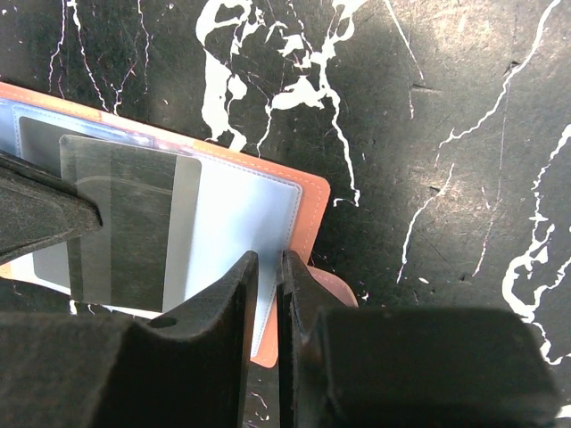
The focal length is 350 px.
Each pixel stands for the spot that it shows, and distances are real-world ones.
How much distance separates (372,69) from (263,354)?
142mm

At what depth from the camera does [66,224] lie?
143 mm

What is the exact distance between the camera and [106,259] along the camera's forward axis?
173 millimetres

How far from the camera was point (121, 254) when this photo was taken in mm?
170

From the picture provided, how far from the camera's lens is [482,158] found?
12.2 cm

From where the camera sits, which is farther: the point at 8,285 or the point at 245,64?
the point at 8,285

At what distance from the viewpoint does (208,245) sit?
0.518ft

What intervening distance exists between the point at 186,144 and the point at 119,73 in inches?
1.50

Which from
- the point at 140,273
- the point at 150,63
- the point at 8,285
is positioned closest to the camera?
the point at 150,63

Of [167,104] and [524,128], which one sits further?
[167,104]

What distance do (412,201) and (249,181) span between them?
0.211 feet

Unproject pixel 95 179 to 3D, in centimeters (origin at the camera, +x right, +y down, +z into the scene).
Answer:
(-8.3, -1.6, 15.2)

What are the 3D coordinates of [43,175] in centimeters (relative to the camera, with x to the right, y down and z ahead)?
(-10.0, -1.7, 14.3)

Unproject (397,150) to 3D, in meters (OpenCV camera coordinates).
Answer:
(0.040, -0.024, 0.127)

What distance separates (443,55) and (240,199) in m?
0.089

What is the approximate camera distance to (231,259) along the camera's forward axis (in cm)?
15.8

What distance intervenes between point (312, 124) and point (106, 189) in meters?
0.094

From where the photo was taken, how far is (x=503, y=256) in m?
0.134

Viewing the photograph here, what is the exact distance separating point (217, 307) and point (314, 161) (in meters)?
0.072

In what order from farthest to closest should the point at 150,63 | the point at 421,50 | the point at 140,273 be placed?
the point at 140,273
the point at 150,63
the point at 421,50

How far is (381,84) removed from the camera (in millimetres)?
120

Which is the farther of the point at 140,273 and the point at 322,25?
the point at 140,273

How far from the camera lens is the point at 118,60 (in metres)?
0.137
